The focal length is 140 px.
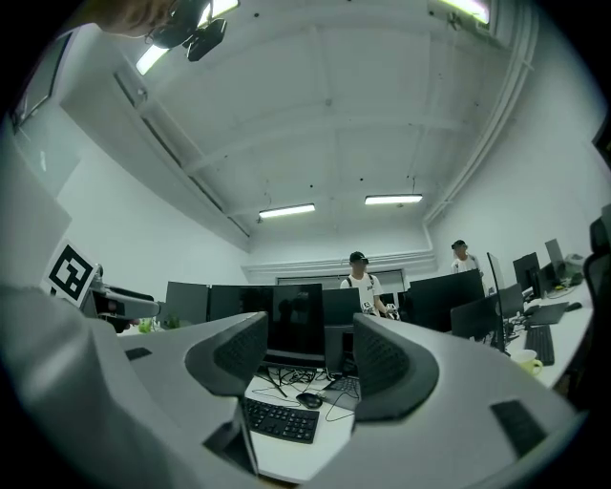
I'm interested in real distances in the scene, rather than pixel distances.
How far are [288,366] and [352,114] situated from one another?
273.8 cm

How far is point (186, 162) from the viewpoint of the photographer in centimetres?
221.9

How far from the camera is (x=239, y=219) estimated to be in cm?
410.7

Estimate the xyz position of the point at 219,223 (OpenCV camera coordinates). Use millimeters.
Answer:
(-2249, -515, 3338)

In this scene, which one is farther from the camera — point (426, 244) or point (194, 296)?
point (426, 244)

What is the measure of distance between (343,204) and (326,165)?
1.175 metres

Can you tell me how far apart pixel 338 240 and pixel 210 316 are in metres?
3.564

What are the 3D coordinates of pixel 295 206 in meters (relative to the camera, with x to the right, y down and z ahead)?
(-0.234, -0.729, 2.832)

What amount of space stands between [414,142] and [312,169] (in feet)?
6.571

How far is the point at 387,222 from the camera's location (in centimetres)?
371.1

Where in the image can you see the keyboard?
(279, 420)

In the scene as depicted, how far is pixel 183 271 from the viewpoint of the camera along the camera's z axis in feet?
6.863

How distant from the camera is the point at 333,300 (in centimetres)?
90.4

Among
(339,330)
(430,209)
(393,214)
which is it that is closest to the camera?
(339,330)

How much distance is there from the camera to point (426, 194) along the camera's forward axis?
2.884m

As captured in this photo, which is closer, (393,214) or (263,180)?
(263,180)

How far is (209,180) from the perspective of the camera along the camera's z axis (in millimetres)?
2740

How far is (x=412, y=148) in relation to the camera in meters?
2.030
